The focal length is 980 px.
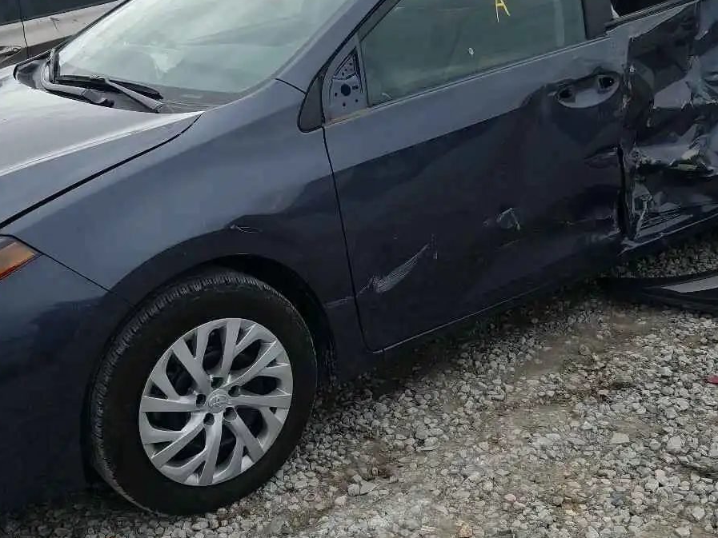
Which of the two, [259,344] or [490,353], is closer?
[259,344]

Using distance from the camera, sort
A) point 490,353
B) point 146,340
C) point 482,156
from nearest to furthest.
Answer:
point 146,340
point 482,156
point 490,353

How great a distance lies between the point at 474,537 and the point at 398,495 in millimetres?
287

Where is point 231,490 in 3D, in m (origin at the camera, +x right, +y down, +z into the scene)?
(-0.37, 0.64, 2.87)

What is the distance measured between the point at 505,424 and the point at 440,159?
0.91m

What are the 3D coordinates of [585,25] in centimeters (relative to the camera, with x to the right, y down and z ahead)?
(80, -87, 352)

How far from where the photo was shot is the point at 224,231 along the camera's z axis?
8.71ft

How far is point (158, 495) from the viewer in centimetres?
274

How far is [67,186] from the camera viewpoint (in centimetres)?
253

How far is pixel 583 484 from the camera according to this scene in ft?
9.78

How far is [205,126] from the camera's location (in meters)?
2.76

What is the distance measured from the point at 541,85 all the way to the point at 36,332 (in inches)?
73.4

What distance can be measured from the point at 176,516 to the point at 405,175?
47.7 inches

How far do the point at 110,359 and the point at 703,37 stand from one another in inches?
105

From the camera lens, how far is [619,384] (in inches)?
139

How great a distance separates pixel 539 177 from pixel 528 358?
29.2 inches

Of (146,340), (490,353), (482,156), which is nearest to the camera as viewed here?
(146,340)

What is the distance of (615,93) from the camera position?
355 cm

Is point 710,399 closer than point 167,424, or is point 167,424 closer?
point 167,424

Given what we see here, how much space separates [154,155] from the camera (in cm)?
265

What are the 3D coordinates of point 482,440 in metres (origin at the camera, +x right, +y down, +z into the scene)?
(0.39, 0.55, 3.23)

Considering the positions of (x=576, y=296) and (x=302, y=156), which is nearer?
(x=302, y=156)

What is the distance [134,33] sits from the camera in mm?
3614
